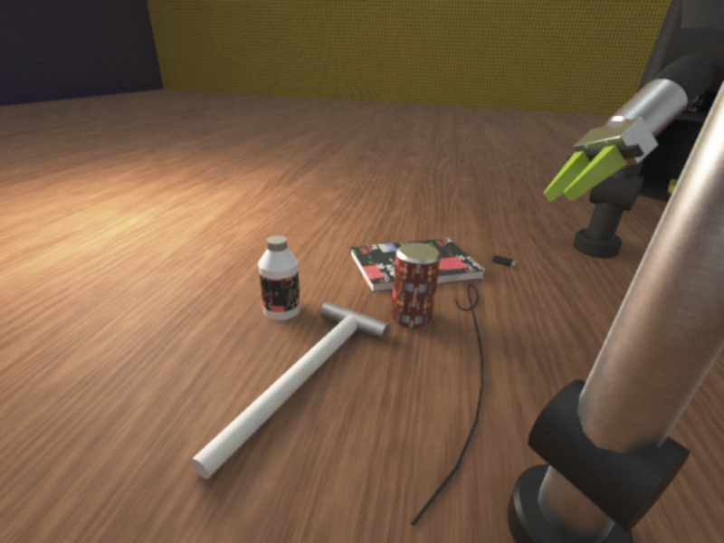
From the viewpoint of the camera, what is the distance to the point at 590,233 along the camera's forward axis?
34.50 inches

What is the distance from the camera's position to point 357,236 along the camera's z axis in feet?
3.027

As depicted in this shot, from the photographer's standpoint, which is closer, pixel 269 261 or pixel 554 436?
pixel 554 436

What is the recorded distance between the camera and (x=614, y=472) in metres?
0.263

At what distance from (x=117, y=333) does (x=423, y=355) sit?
0.452 m

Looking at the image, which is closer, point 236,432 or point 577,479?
point 577,479

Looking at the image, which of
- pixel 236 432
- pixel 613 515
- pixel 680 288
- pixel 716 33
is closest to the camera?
pixel 680 288

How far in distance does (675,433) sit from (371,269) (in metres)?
0.492

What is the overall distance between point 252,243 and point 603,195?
2.476 feet

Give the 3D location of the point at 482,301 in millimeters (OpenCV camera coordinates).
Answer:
(213, 53, 693)

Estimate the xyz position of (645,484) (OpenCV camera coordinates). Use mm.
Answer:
(182, 136, 251)

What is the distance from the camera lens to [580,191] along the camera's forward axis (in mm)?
476

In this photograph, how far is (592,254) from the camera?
86.6 centimetres

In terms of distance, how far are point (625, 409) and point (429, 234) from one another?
28.12 inches

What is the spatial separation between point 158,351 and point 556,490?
504 mm

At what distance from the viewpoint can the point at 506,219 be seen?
1.056 meters

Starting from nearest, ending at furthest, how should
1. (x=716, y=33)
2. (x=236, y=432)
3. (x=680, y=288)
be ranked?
(x=680, y=288) → (x=236, y=432) → (x=716, y=33)

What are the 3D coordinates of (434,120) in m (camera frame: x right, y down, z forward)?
(0.495, -1.023, 2.665)

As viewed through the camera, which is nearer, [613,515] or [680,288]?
[680,288]

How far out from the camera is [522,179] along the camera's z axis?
141.7cm

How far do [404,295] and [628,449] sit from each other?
35.6cm

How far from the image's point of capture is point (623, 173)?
2.623ft

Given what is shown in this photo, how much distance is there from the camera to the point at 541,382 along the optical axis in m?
0.523
